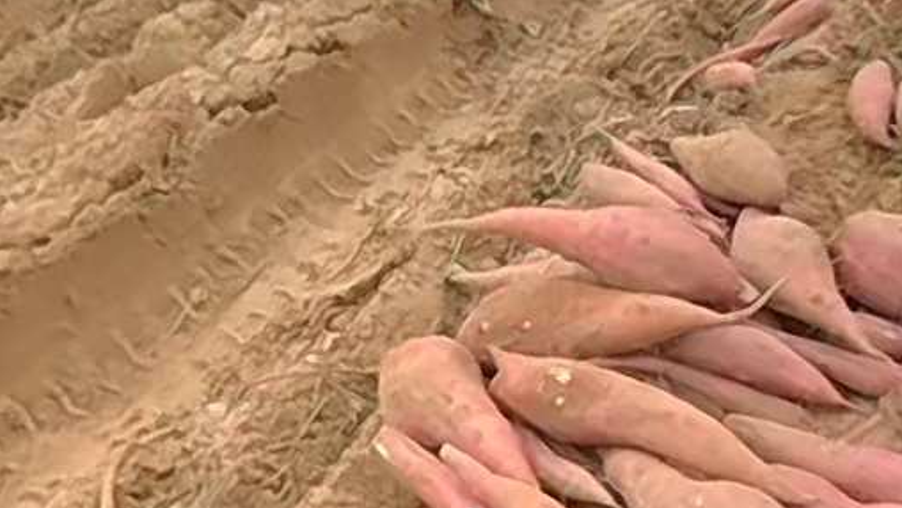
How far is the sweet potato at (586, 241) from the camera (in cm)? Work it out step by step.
Opposite edges: (433, 224), (757, 291)
Physical span ≈ 31.0 cm
Span in the image = √((757 - 433)² + (291 - 224)²) = 331 px
Focal length ≈ 1060 px
Depth = focal length · physical span / span in the image = 1060 · 31.0 / 331 = 99.3 cm
